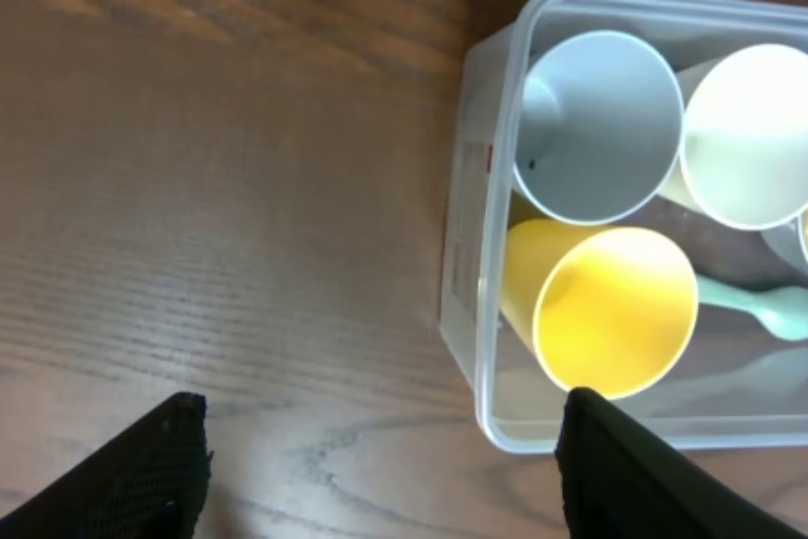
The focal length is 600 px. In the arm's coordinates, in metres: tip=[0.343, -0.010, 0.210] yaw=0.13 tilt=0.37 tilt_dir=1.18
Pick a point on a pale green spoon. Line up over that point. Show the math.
Pale green spoon: at (788, 308)
Going straight down, the gripper lands at: (289, 216)
Offset right in the picture ≈ 0.302 m
Offset up in the picture ≈ -0.062 m
Picture right, in the arm's axes = (cos(yaw), sin(yaw)) = (cos(0.13), sin(0.13)) = (0.992, 0.130)
Picture up, in the arm's axes = (-sin(yaw), cos(yaw)) = (-0.130, 0.992)
Move = offset right * picture right + offset up * picture up = 0.302 * (0.992, 0.130) + (-0.062) * (-0.130, 0.992) = (0.308, -0.022) m
New position = tip + move = (0.343, -0.010) + (0.308, -0.022) = (0.651, -0.032) m
Distance to move = sqrt(0.308^2 + (-0.022)^2) = 0.309 m
Lined up to begin with (within 0.02 m)? 0.309 >= 0.02, so no
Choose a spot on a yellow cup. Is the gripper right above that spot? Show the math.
Yellow cup: at (600, 281)
Going straight down, the gripper lands at: (289, 216)
Offset right in the picture ≈ 0.152 m
Offset up in the picture ≈ -0.029 m
Picture right, in the arm's axes = (cos(yaw), sin(yaw)) = (cos(0.13), sin(0.13)) = (0.992, 0.130)
Picture up, in the arm's axes = (-sin(yaw), cos(yaw)) = (-0.130, 0.992)
Move = offset right * picture right + offset up * picture up = 0.152 * (0.992, 0.130) + (-0.029) * (-0.130, 0.992) = (0.155, -0.009) m
New position = tip + move = (0.343, -0.010) + (0.155, -0.009) = (0.498, -0.019) m
Distance to move = sqrt(0.155^2 + (-0.009)^2) = 0.155 m
Lined up (within 0.02 m)? 0.155 >= 0.02, so no
